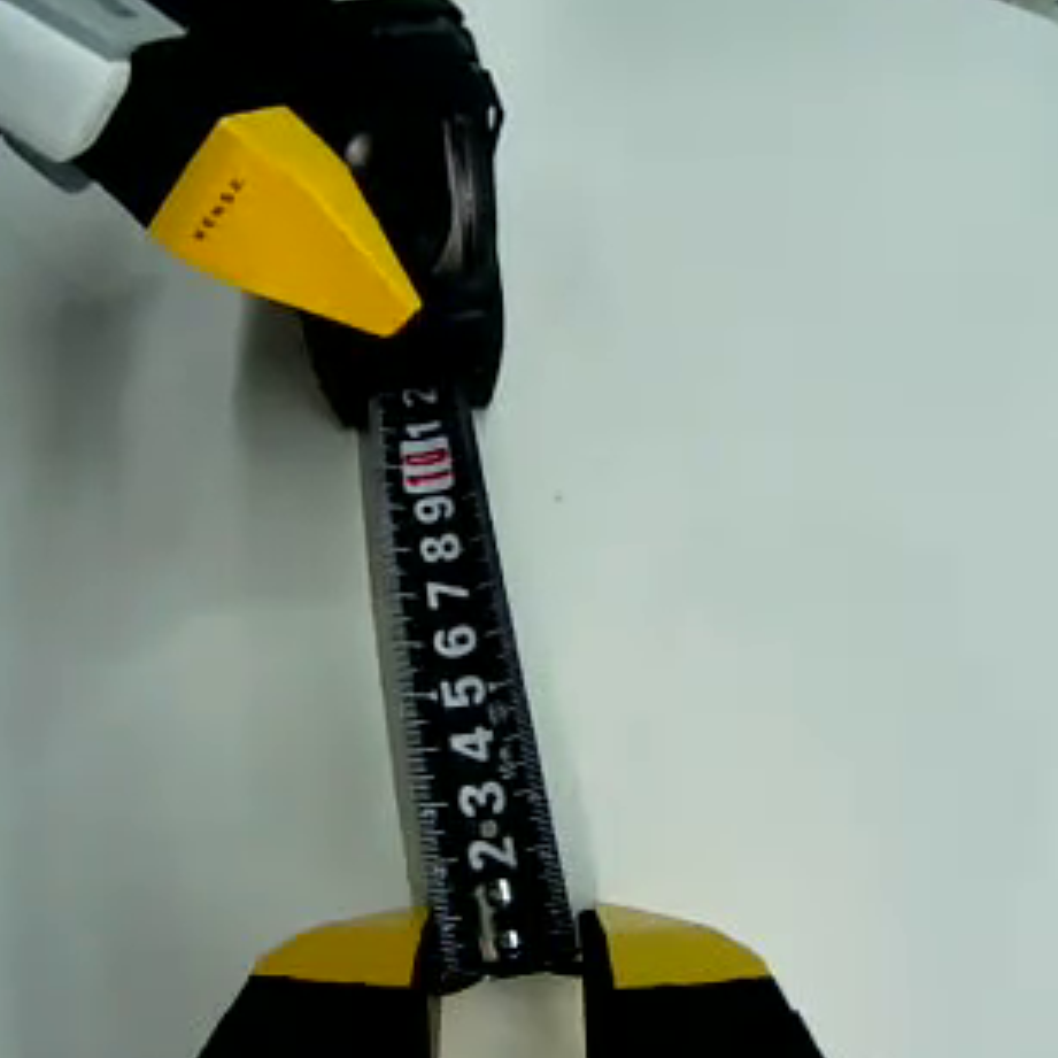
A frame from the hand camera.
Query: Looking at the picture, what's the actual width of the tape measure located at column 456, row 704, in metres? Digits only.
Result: 0.025
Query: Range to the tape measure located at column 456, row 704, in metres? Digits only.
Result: 0.128
